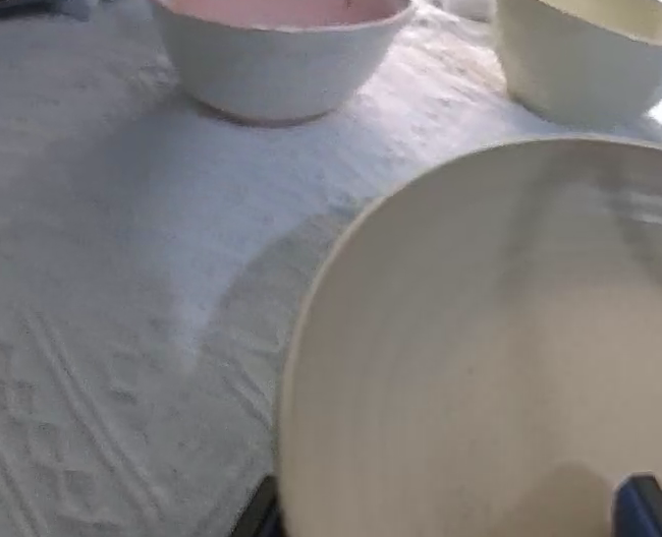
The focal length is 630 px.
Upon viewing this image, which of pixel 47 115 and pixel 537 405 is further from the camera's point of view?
pixel 47 115

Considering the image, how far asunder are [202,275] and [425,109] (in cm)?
15.0

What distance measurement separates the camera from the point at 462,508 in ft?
0.38

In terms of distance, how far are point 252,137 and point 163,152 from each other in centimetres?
3.8

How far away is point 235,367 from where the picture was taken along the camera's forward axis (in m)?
0.17

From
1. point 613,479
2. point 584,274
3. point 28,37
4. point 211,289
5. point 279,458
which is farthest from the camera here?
point 28,37

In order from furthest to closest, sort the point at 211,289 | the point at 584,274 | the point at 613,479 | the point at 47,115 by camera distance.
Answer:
the point at 47,115, the point at 211,289, the point at 584,274, the point at 613,479

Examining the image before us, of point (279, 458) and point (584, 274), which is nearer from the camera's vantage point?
point (279, 458)

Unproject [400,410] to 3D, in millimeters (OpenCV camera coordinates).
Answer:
(14, 29, 125)

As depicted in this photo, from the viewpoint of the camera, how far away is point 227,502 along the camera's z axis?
0.477ft

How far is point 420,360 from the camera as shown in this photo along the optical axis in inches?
5.30

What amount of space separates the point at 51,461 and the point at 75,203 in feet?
0.34

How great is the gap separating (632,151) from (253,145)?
149mm

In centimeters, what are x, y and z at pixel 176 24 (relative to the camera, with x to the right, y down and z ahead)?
(-6.2, -9.3, 22.2)

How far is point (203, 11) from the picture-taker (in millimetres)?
282

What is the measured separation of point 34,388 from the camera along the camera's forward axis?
0.16m

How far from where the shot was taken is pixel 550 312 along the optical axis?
153 millimetres

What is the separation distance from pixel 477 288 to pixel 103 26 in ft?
0.93

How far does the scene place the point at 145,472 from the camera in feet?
0.49

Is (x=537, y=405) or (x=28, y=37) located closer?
(x=537, y=405)

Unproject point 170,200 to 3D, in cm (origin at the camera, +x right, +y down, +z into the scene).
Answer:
(-6.0, -2.5, 22.5)

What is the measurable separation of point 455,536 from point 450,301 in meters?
0.06

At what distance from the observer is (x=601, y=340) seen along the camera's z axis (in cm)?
14.9
